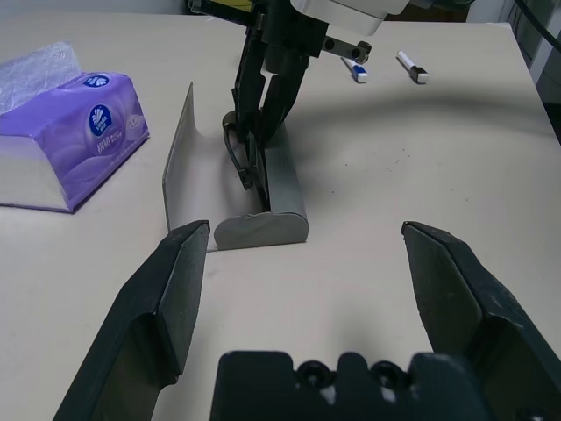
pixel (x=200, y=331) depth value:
7 inches
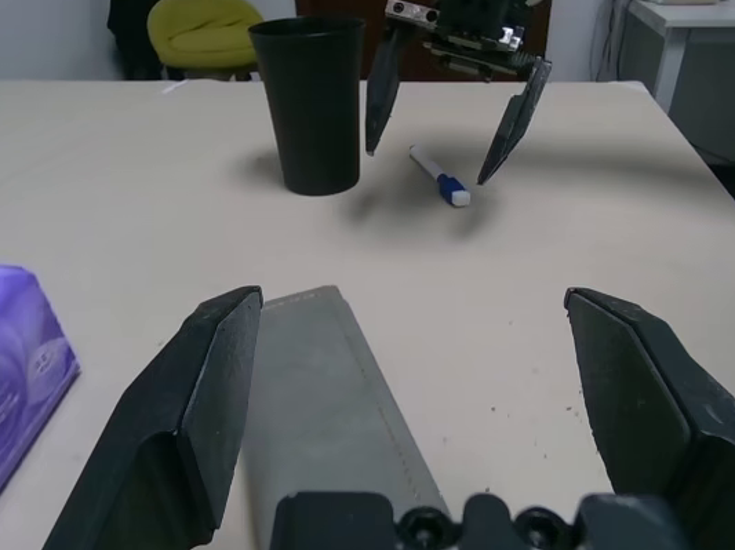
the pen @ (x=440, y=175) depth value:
16 inches
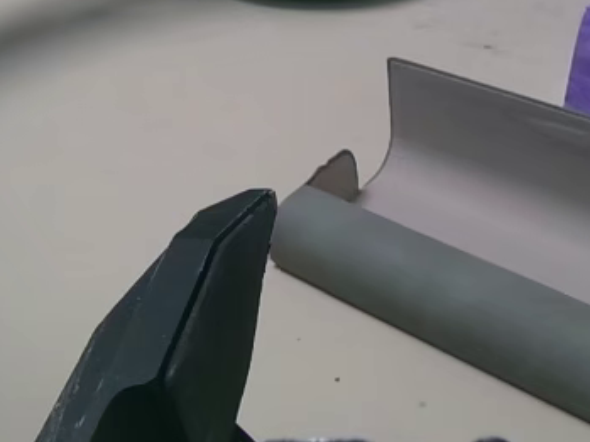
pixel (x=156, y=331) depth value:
3 inches
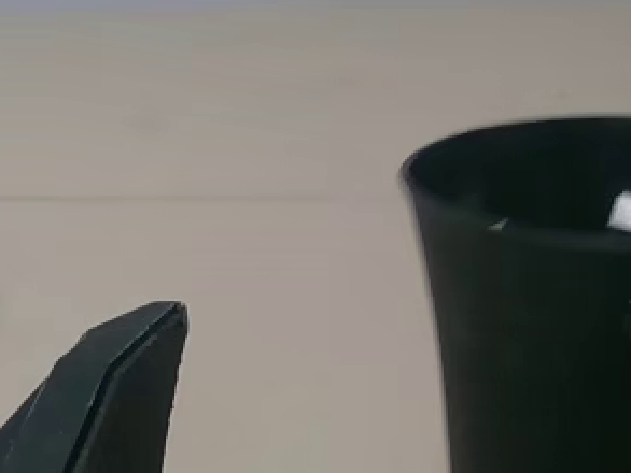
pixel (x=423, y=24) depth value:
35 inches
